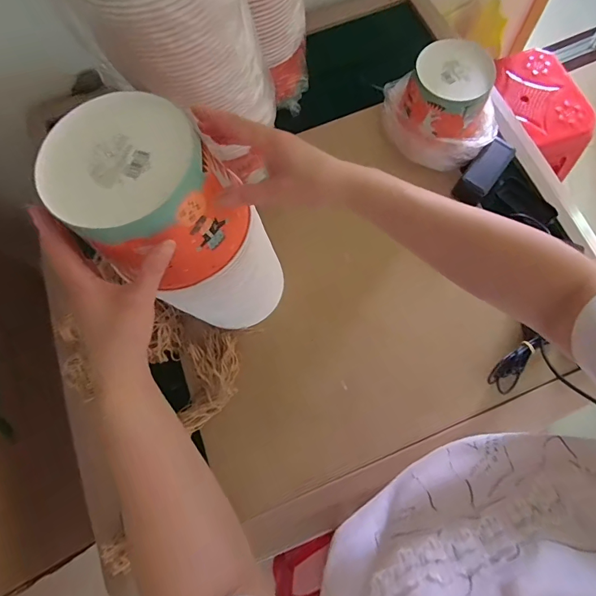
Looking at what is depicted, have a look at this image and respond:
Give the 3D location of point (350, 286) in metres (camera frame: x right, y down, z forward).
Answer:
(0.090, -0.022, 0.666)

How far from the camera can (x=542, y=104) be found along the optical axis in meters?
0.920

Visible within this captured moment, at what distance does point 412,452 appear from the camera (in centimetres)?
63.9

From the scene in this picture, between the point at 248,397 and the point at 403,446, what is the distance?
254 mm

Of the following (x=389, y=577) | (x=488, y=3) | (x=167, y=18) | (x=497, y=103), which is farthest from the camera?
(x=488, y=3)

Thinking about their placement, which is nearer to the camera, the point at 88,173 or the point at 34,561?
the point at 88,173

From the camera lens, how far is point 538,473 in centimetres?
32.1

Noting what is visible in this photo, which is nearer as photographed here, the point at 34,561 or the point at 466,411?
the point at 466,411

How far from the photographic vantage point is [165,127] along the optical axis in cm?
33.1

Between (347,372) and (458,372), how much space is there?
6.89 inches

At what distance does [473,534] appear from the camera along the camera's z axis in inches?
12.23

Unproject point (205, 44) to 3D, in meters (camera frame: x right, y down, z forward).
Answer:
(-0.100, -0.276, 0.411)

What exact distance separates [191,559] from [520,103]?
111.1 centimetres

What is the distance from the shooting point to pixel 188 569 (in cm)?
32.9

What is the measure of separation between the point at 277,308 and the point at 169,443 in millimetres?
362

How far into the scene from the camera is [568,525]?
0.895 feet

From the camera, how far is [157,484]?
33.5cm

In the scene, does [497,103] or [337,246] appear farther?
[497,103]

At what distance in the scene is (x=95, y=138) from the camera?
0.336m

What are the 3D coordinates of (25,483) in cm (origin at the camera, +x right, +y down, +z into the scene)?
(-48.9, 32.7, 80.8)

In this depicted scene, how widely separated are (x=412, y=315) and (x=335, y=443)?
0.232 metres

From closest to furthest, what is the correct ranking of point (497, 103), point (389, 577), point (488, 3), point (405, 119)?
1. point (389, 577)
2. point (405, 119)
3. point (497, 103)
4. point (488, 3)

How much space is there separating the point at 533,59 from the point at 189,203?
1.100 metres
